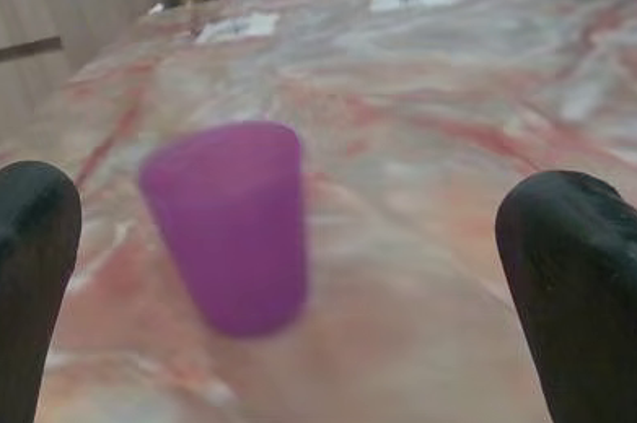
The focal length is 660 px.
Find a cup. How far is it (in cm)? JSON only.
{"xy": [228, 223], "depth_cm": 25.3}
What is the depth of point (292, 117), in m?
0.526
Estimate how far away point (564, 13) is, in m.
0.612
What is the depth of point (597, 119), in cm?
41.1
